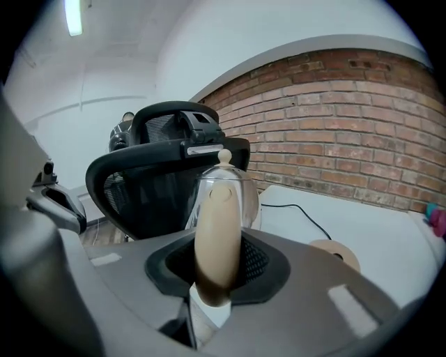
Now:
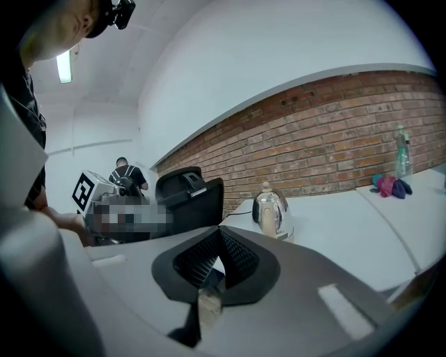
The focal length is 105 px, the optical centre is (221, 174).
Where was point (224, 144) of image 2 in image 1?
[257, 100]
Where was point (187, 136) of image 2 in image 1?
[207, 84]
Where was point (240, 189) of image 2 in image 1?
[267, 168]
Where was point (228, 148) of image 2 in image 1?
[263, 106]
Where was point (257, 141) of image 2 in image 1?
[311, 103]
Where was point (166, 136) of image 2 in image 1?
[181, 88]
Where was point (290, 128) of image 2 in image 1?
[359, 99]
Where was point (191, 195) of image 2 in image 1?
[188, 152]
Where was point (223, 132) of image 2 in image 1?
[259, 83]
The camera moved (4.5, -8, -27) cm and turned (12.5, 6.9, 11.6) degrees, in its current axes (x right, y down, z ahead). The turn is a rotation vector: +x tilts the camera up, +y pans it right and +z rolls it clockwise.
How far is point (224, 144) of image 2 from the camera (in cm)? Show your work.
Match in image 1: (257, 100)
Lens distortion: too large to triangulate
Estimated depth: about 92.1 cm
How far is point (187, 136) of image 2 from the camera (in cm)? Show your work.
Match in image 1: (207, 84)
Lens distortion: too large to triangulate
Estimated depth: about 98.2 cm
